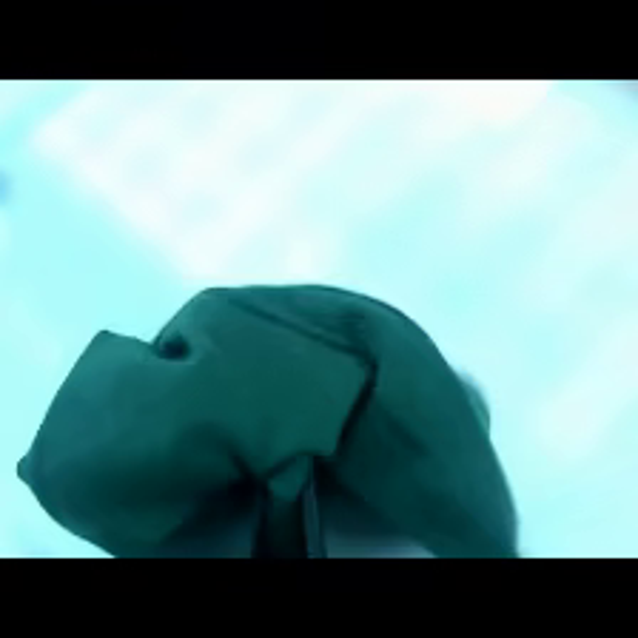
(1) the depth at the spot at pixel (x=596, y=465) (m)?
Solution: Its depth is about 0.430m.
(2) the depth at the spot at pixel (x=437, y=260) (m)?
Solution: Its depth is about 0.517m.
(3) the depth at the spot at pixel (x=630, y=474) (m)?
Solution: Its depth is about 0.422m.
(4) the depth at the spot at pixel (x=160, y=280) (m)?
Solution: Its depth is about 0.587m.
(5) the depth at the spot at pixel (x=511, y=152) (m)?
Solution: Its depth is about 0.531m.
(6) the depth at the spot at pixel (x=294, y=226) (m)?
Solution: Its depth is about 0.569m.
